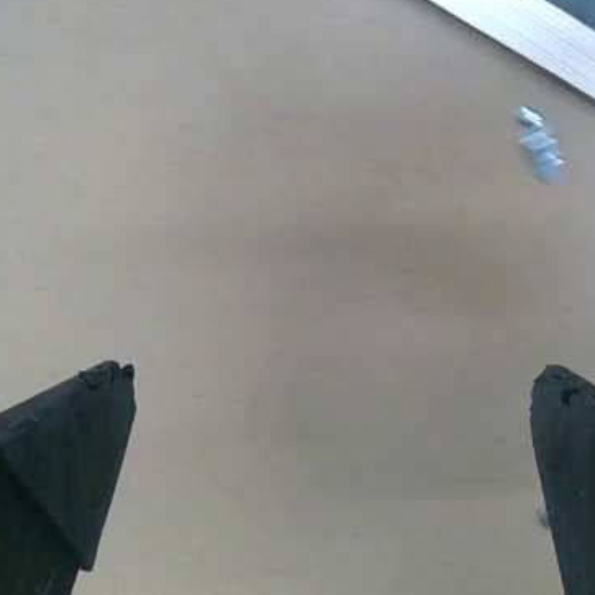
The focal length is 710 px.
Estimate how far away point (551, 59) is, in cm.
20.0
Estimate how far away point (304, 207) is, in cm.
22.7
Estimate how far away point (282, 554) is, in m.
0.273
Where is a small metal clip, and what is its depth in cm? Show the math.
Pixel: (538, 143)
Opposite edges: (522, 107), (555, 182)
Apparent size = sqrt((555 - 522)^2 + (182 - 107)^2) = 82 px
Physical size ≈ 2.4 cm
Depth = focal length * physical size / apparent size = 710 * 2.4 / 82 = 20.8 cm
